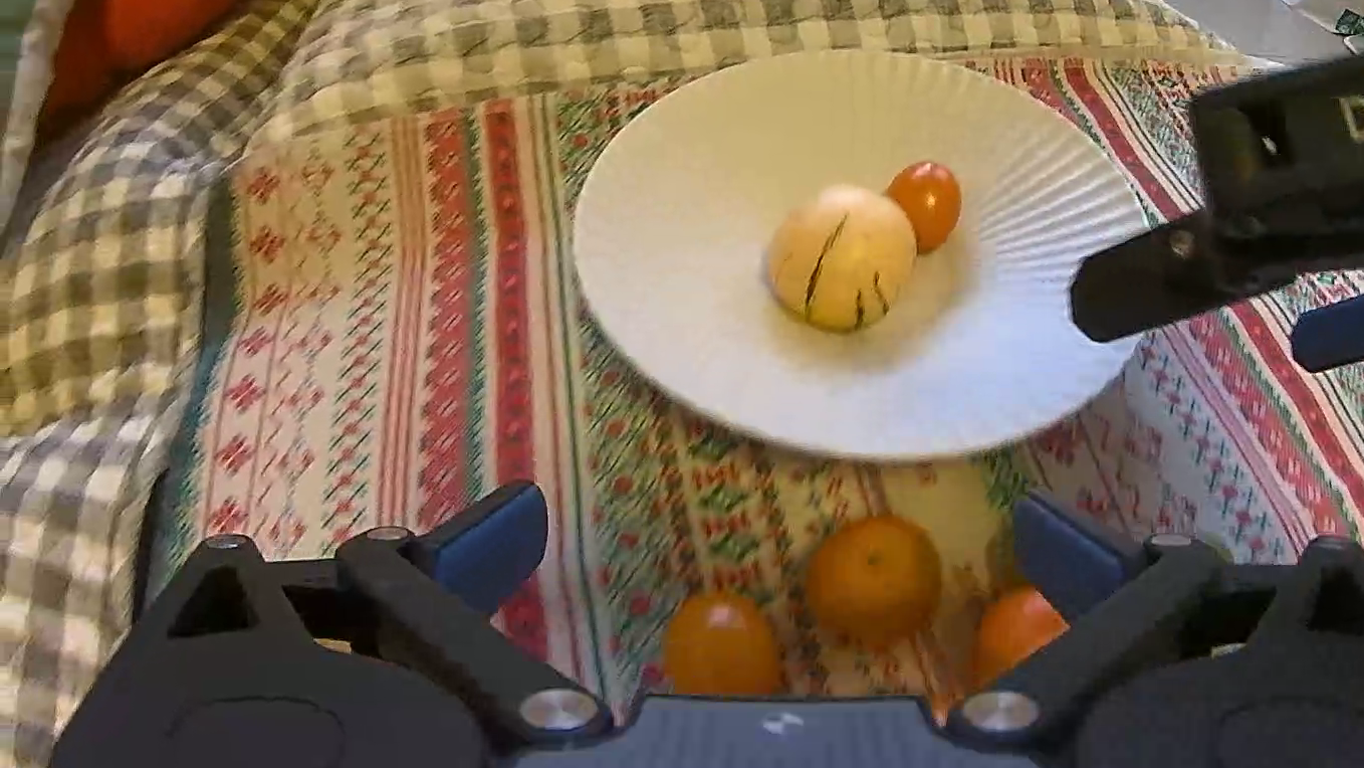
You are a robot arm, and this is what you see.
From the image, the width of the pale yellow fruit is estimated at 4.9 centimeters.
Between the small orange tomato and the white plate, the object deeper in the scene is the small orange tomato.
From where the picture was taken, the pale yellow fruit is about 25.2 centimeters away.
